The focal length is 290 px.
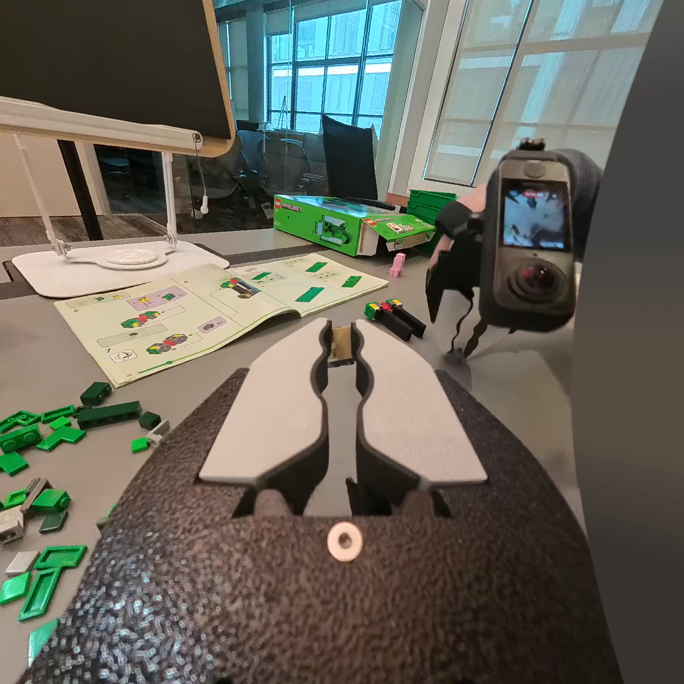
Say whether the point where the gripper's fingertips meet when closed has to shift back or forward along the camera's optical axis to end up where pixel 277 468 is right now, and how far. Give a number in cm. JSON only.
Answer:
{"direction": "back", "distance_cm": 7.9}

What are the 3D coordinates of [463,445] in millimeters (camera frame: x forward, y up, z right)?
(71, -26, 30)

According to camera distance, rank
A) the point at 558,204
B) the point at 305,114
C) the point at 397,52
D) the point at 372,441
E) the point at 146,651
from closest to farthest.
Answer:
the point at 146,651 → the point at 372,441 → the point at 558,204 → the point at 397,52 → the point at 305,114

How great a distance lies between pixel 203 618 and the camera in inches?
1.63

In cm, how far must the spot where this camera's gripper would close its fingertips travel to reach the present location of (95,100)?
39.9

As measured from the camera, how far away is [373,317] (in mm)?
358

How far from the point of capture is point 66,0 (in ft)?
0.923

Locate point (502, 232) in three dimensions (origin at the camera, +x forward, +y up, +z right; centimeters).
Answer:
(15.7, 6.0, 8.8)

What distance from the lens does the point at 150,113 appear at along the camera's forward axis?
34.5 centimetres

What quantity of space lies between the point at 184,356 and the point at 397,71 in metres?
4.859

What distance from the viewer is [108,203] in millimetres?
2970

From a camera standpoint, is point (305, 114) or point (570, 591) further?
point (305, 114)

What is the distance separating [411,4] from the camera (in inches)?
128.38

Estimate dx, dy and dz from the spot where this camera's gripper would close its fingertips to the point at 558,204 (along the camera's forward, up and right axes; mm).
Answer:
(14, 67, 119)

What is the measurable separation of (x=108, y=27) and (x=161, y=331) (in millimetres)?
333

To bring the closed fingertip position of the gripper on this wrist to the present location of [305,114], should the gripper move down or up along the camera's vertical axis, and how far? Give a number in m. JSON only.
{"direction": "up", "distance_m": 3.835}

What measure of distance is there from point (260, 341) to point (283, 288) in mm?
135

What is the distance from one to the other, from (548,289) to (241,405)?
0.507 feet

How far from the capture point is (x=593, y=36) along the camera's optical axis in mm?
2803

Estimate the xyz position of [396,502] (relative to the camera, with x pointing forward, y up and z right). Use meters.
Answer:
(0.073, -0.041, 0.014)

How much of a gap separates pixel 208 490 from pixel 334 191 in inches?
59.75

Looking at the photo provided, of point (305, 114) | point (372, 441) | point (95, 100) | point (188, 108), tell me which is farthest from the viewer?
point (305, 114)

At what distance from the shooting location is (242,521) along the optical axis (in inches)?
2.07

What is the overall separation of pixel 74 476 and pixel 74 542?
0.127 feet

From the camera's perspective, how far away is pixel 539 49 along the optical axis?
3.062 m

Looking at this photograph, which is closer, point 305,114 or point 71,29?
point 71,29

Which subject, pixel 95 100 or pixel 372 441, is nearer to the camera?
pixel 372 441
